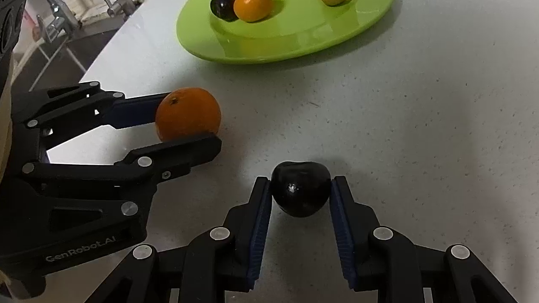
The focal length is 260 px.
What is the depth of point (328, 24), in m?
0.196
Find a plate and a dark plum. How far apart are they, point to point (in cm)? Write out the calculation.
Plate: pixel (365, 21), depth ~ 17.8 cm
Dark plum: pixel (301, 188), depth ~ 10.7 cm
Gap in the image plane ~ 10.9 cm
Depth gap = 17.8 - 10.7 = 7.1 cm
Straight-line distance = sqrt(gap in the image plane**2 + depth gap**2) = sqrt(10.9**2 + 7.1**2) = 13.0 cm
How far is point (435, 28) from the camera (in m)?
0.192
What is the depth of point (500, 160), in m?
0.122
